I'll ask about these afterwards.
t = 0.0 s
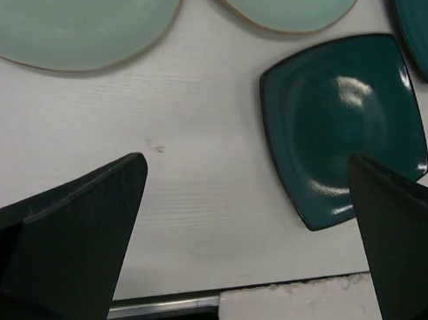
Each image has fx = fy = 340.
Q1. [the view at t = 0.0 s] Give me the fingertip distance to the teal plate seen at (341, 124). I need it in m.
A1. 0.220

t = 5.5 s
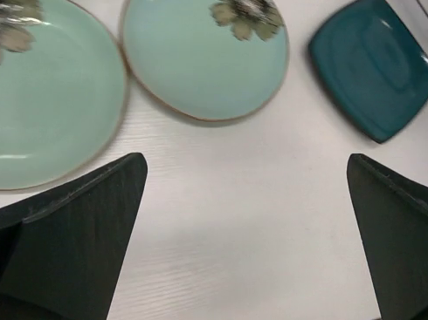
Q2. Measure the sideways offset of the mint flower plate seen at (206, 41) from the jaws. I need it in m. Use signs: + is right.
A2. -0.059

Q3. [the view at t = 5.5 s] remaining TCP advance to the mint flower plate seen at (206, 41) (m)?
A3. 0.251

